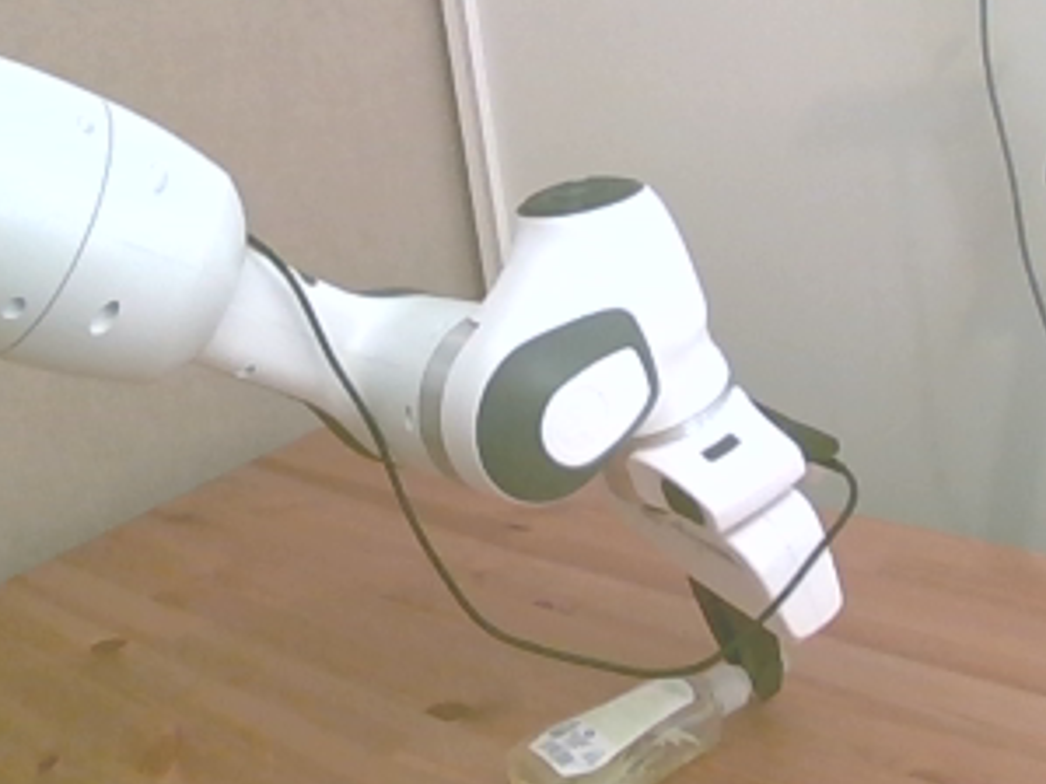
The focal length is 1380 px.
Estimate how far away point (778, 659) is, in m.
0.83
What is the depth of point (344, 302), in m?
0.72
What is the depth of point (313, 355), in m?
0.70
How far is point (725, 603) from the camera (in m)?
0.81
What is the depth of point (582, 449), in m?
0.66
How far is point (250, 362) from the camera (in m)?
0.68
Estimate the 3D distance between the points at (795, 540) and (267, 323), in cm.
29.1
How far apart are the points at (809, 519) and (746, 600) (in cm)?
6.9
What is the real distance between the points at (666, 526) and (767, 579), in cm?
11.2
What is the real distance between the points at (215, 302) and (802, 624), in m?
0.36
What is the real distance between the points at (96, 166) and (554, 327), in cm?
24.3
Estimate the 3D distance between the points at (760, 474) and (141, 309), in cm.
33.6
